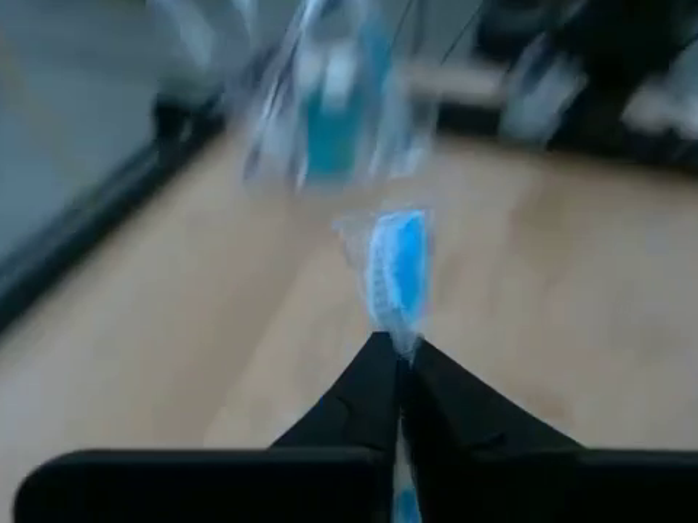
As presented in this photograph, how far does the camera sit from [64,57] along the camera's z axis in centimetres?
280.8

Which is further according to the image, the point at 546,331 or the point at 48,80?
the point at 48,80

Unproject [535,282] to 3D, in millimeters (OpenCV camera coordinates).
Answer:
(136, 15, 343)

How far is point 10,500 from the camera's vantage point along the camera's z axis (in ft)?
0.76

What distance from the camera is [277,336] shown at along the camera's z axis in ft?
1.01

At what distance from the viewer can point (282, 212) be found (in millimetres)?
400

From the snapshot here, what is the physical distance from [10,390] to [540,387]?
31.5 centimetres

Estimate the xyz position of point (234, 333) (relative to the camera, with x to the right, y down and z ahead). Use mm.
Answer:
(-75, 47, 308)

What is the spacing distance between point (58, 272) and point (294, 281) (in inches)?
6.61

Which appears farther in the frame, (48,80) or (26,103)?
(48,80)

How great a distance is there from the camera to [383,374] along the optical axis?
81 mm

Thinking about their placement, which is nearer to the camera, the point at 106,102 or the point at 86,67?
the point at 106,102

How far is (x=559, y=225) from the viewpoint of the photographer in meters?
0.39

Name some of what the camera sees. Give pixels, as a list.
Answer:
- blue brush (397, 262)

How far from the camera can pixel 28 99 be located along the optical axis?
2.39 metres

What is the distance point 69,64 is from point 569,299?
3.20 metres

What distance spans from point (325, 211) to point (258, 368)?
16.1 cm

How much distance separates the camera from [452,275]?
348mm
